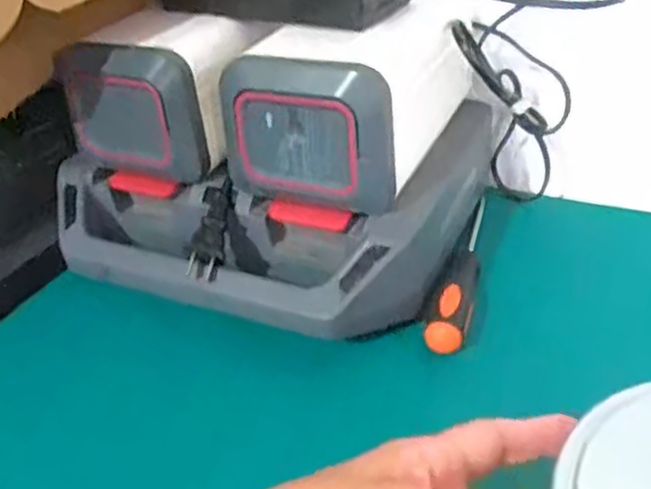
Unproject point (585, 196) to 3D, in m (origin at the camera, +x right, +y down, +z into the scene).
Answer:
(0.215, -0.040, 0.566)

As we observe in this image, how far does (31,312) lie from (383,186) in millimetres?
263

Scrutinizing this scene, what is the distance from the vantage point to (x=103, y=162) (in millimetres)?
486

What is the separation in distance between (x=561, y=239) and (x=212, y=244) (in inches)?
10.55

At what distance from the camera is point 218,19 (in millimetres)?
461

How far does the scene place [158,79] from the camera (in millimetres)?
431

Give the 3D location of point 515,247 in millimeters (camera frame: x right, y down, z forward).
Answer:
(141, 2, 505)

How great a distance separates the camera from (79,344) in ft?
1.57

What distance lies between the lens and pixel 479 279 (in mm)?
465

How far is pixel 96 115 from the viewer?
18.12 inches

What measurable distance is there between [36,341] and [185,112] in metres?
0.19

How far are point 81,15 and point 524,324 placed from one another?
0.34 m

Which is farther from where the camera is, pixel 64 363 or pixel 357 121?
pixel 64 363

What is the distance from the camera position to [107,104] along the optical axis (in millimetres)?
453

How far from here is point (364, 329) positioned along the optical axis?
41.3cm

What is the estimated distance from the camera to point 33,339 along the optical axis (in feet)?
1.54

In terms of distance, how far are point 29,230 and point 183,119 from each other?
231 mm

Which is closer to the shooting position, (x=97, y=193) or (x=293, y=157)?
(x=293, y=157)

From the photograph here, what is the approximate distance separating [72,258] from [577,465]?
0.38 metres

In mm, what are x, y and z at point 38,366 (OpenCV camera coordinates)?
(-204, 86, 477)

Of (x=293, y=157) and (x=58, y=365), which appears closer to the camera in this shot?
(x=293, y=157)
